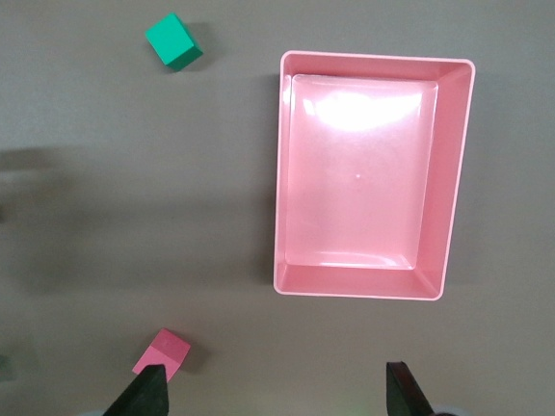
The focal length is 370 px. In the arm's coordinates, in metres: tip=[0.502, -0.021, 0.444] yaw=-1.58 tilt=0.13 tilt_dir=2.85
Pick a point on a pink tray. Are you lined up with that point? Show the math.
Pink tray: at (454, 182)
Going straight down, the gripper lands at: (302, 204)
Error right in the picture ≈ 0.209 m
Error up in the picture ≈ 0.043 m
Picture right, in the arm's axes = (cos(yaw), sin(yaw)) = (cos(-1.58), sin(-1.58)) = (-0.009, -1.000)
Picture up, in the arm's axes = (-sin(yaw), cos(yaw)) = (1.000, -0.009)
Move = error right × picture right + error up × picture up = 0.209 × (-0.009, -1.000) + 0.043 × (1.000, -0.009) = (0.041, -0.209) m
New position = tip + move = (0.502, -0.021) + (0.041, -0.209) = (0.543, -0.230) m
Distance to move = √(0.041² + (-0.209)²) = 0.213 m
Lined up (within 0.02 m)? 0.213 ≥ 0.02, so no
